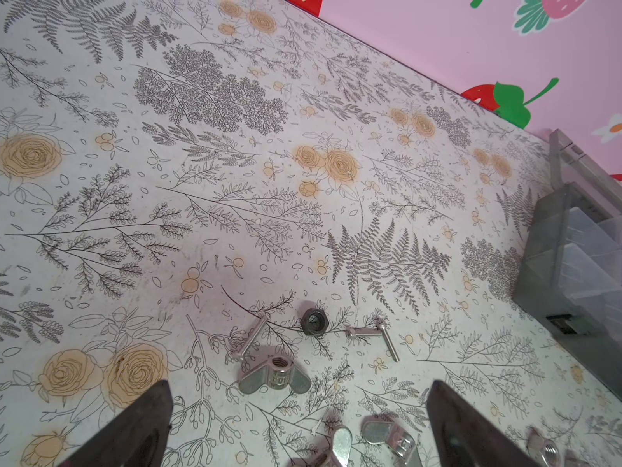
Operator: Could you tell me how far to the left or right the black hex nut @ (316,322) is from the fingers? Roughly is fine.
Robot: Approximately 11mm to the right.
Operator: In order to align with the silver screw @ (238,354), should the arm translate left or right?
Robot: It's left for the silver screw @ (238,354).
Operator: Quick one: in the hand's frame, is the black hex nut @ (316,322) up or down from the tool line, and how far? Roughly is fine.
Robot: Shift 74mm down.
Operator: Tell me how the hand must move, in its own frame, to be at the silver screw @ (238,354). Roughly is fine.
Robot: Shift 50mm to the left, 72mm down and 78mm forward.
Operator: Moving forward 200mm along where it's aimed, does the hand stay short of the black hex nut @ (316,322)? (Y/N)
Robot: N
